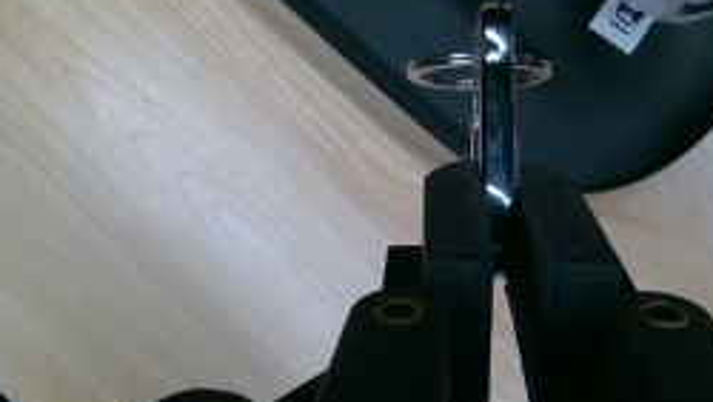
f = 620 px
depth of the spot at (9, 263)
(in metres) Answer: Close to 0.317 m.
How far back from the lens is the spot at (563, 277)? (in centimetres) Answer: Looks like 7.4 cm.
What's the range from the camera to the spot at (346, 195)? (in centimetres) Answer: The depth is 28.3 cm.
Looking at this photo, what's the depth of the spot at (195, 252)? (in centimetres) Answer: Roughly 29.9 cm from the viewpoint.
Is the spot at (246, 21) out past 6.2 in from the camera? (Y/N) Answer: Y
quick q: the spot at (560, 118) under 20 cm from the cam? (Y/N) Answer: N
